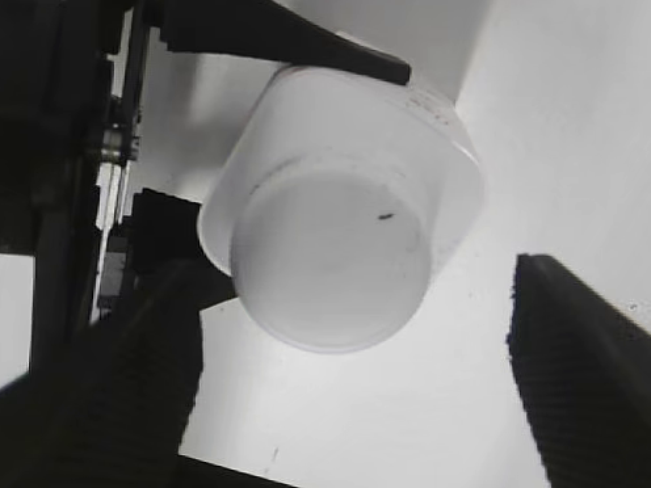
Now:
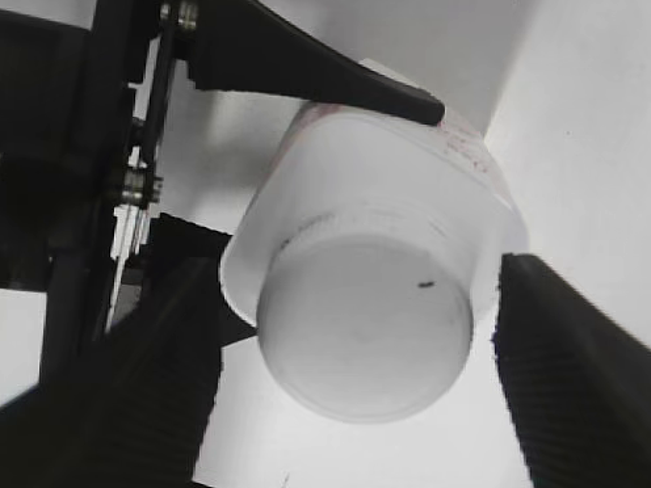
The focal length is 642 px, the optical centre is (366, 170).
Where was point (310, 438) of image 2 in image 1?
[297, 411]
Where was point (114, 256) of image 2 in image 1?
[99, 226]
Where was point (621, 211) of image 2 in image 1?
[588, 176]
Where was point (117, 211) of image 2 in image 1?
[100, 181]
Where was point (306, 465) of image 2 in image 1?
[295, 437]
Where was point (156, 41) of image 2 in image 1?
[130, 11]
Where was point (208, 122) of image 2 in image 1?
[187, 103]
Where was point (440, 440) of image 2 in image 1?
[424, 407]
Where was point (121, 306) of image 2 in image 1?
[108, 273]
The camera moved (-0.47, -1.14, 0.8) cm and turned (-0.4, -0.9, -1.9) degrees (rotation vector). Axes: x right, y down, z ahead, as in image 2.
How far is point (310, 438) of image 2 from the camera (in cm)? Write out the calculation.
Match in image 1: (297, 411)
Lens distortion: small
Corrected for the turn = (297, 411) rotated by (0.4, 0.9, 1.9) degrees = (300, 403)
Parallax in y = 403 - 438 = -35 px
Pixels from centre = 403 - 170 = 233 px
Depth = (focal length · move down - pixels from centre · move ahead) / parallax = (642 · (-1.14) - 233 · 0.8) / (-35) = (-731.88 - 186.4) / (-35) = -918.28 / (-35) = 26.2 cm
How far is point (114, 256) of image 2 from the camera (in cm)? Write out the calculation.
Match in image 1: (99, 226)
Lens distortion: small
Corrected for the turn = (99, 226) rotated by (0.4, 0.9, 1.9) degrees = (109, 212)
Parallax in y = 212 - 256 = -44 px
Pixels from centre = 212 - 170 = 42 px
Depth = (focal length · move down - pixels from centre · move ahead) / parallax = (642 · (-1.14) - 42 · 0.8) / (-44) = (-731.88 - 33.6) / (-44) = -765.48 / (-44) = 17.4 cm
